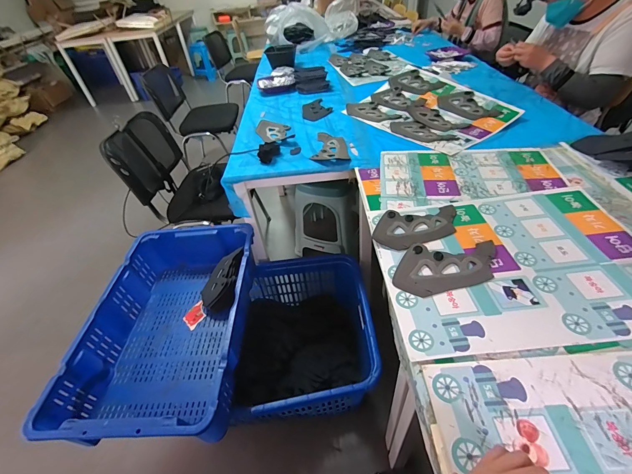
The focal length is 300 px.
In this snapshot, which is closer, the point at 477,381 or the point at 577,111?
the point at 477,381

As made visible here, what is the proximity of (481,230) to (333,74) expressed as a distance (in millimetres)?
1332

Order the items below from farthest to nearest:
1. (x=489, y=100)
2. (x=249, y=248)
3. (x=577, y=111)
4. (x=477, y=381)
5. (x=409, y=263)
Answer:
(x=577, y=111), (x=489, y=100), (x=249, y=248), (x=409, y=263), (x=477, y=381)

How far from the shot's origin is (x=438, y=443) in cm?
41.0

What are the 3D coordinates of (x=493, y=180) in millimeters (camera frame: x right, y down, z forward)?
(486, -156, 835)

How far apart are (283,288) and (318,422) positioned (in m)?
0.52

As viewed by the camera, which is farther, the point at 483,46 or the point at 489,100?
the point at 483,46

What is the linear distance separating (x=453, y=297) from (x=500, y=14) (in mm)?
2302

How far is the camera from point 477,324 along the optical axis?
52.4cm

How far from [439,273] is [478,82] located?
1238 mm

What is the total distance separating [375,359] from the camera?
0.88 meters

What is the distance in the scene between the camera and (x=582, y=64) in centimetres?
120.8

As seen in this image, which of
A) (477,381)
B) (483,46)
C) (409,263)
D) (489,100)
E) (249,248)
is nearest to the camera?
(477,381)

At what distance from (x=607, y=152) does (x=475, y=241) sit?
538mm

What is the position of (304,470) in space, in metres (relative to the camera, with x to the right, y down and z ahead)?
(-0.039, 0.797, 1.040)

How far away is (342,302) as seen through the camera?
1.29m

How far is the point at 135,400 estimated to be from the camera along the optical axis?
2.801 ft

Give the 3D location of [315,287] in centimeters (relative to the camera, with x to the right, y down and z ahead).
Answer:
(-0.3, 21.3, 129.2)

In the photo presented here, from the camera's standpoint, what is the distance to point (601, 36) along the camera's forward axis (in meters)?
1.15

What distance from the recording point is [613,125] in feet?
4.79

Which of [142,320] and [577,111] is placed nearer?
[142,320]

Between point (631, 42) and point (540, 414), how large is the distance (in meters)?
1.46

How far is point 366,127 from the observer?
1170mm
